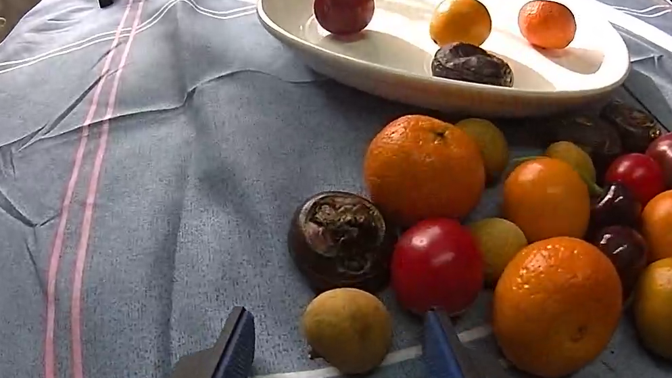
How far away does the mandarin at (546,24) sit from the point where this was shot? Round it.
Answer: 24 centimetres or so.
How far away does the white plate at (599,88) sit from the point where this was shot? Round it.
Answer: 17 centimetres or so.
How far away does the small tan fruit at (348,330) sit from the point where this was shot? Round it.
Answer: 11 centimetres or so.
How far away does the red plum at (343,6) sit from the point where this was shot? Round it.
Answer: 24 centimetres or so.
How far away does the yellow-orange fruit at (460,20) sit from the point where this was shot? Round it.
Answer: 22 centimetres or so.
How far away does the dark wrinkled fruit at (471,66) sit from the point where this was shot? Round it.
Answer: 19 centimetres or so.
